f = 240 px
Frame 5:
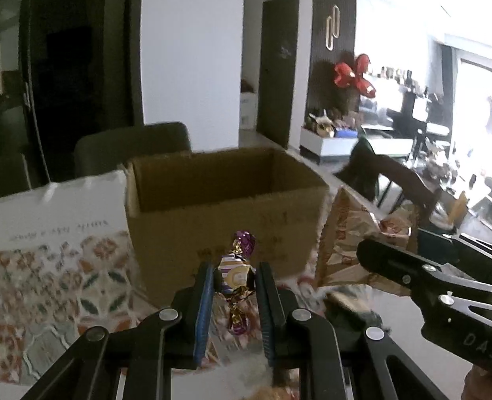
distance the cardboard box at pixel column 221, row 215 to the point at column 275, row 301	15 centimetres
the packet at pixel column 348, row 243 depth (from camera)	13 centimetres
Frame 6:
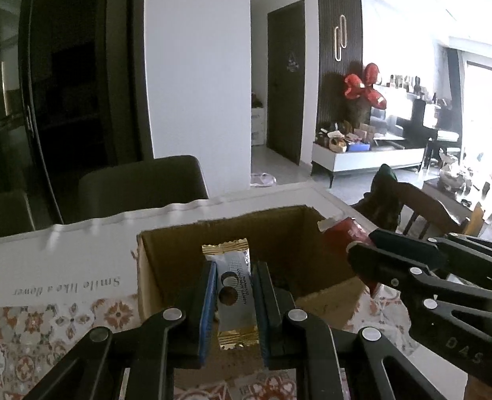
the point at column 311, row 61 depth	228 centimetres
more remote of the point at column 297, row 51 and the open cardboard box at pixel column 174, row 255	the point at column 297, row 51
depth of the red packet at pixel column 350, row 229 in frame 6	14 centimetres
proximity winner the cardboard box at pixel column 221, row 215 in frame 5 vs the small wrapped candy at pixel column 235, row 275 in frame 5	the small wrapped candy
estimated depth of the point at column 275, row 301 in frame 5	9 centimetres
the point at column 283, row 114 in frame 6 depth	311 centimetres
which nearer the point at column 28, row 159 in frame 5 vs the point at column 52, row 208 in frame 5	the point at column 52, row 208 in frame 5
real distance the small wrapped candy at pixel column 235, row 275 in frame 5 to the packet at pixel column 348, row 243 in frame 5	7 centimetres
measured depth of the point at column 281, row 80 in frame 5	286 centimetres
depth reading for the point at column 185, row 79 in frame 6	116 centimetres
